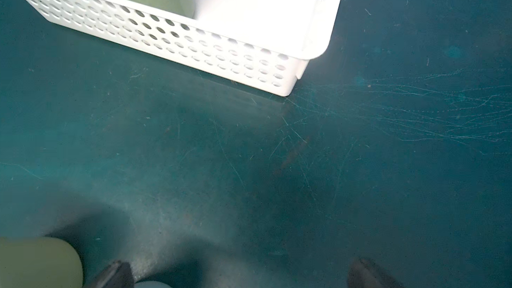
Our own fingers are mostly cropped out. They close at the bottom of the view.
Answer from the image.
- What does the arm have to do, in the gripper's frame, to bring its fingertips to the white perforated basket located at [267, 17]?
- Travel 0.038 metres to the right, 0.091 metres up and 0.271 metres forward.
